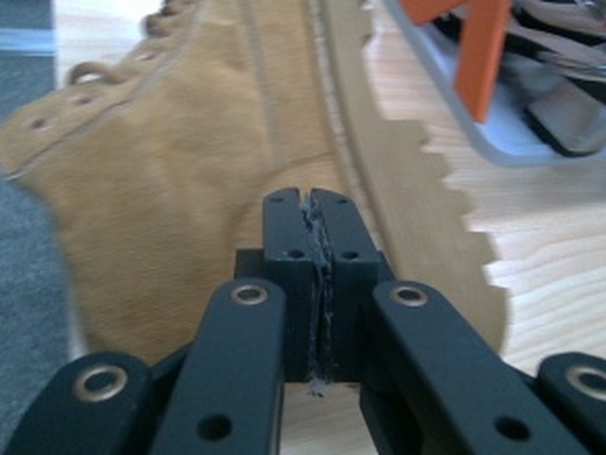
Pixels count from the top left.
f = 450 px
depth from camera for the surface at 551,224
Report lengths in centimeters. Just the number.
31
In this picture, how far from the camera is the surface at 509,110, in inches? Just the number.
14
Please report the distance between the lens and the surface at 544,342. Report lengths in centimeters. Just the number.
25
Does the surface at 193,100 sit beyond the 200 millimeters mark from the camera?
no
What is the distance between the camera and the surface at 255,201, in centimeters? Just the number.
14
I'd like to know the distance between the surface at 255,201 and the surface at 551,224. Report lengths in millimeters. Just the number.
245
